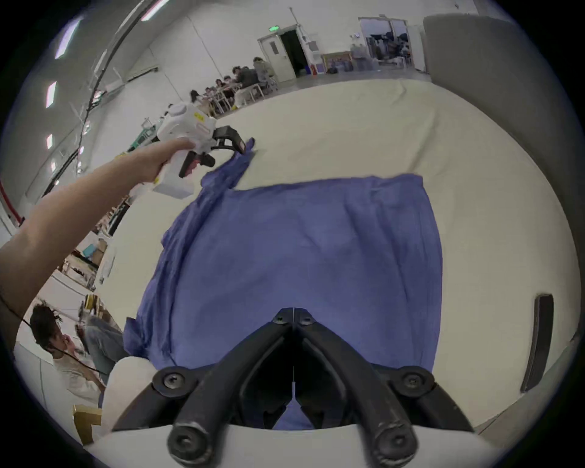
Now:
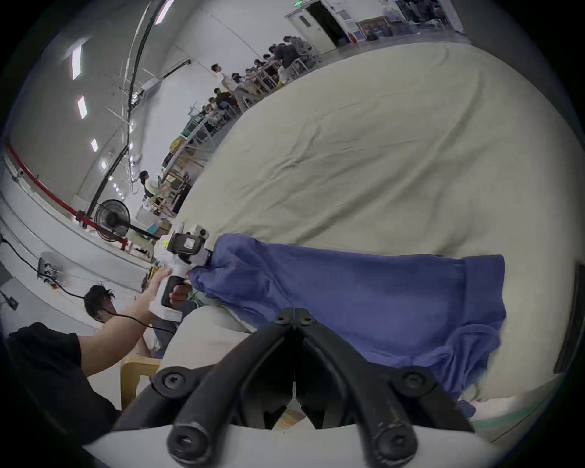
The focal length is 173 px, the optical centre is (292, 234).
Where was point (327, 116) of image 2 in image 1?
[265, 151]
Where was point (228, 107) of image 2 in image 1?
hidden
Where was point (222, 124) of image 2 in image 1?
hidden
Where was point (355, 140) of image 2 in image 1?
[289, 184]
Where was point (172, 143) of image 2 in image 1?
[114, 160]
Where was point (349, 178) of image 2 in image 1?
[277, 230]
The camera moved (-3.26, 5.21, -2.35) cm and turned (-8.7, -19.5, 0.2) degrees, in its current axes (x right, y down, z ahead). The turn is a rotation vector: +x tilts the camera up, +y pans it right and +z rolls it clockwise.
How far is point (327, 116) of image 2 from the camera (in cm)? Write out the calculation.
In image 1: (265, 151)
Lens distortion: too large to triangulate
Depth ≈ 42.7 cm
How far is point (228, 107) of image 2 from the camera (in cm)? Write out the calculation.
In image 1: hidden, so can't triangulate
Depth ≈ 449.4 cm
